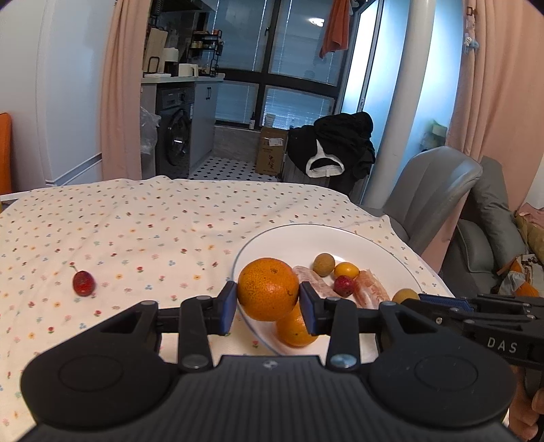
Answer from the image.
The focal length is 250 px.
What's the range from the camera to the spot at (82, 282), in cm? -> 19.8
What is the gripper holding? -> An orange fruit.
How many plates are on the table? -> One.
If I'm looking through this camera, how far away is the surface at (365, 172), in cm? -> 109.6
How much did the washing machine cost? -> Can't tell from the photo.
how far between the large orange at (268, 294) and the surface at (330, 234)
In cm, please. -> 19.4
